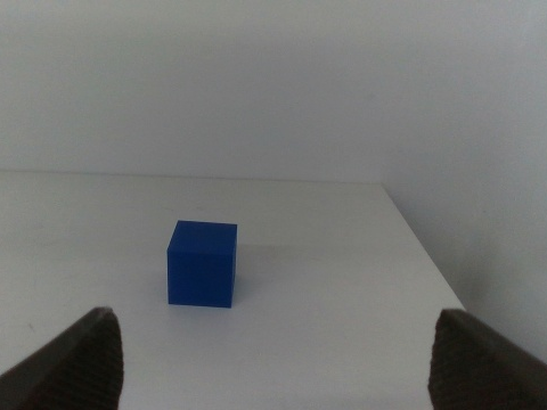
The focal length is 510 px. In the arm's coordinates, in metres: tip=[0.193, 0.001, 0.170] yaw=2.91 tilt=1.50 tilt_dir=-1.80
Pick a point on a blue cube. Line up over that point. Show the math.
Blue cube: at (202, 264)
Going straight down, the gripper lands: below the image
Gap right in the image ~ -0.036 m
Gap up in the image ~ 0.246 m
Image right, in the arm's axes = (cos(yaw), sin(yaw)) = (cos(2.91), sin(2.91)) = (-0.973, 0.230)
Image up, in the arm's axes = (-sin(yaw), cos(yaw)) = (-0.230, -0.973)
Move = gap right * image right + gap up * image up = -0.036 * (-0.973, 0.230) + 0.246 * (-0.230, -0.973) = (-0.022, -0.248) m
Target = tip + move = (0.193, 0.001) + (-0.022, -0.248) = (0.171, -0.247) m
Length of the move = sqrt((-0.022)**2 + (-0.248)**2) = 0.249 m
Lined up to begin with (within 0.02 m)? 0.249 >= 0.02, so no
